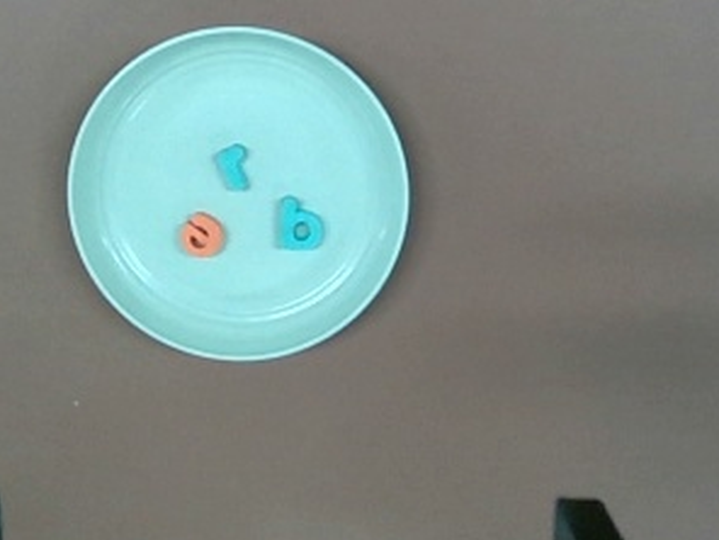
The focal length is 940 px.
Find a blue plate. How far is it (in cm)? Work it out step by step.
Location: (236, 173)
Opposite edges: (69, 193), (409, 193)
Span in pixels = 409 - 69 = 340 px
Actual span ≈ 19.9 cm
Distance from the camera = focal length * actual span / span in pixels = 940 * 19.9 / 340 = 55.0 cm
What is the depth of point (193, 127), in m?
0.561
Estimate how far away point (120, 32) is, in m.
0.555
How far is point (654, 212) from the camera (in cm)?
57.8
